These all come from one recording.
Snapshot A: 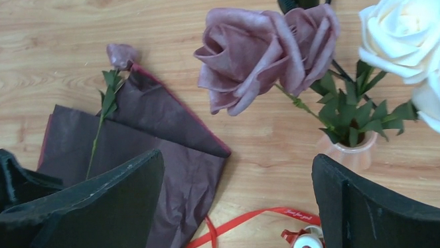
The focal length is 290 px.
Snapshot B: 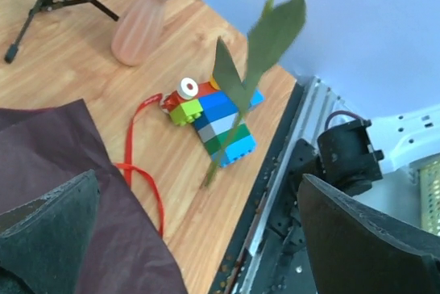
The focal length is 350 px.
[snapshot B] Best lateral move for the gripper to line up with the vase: left.
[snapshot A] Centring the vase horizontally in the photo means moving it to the left.
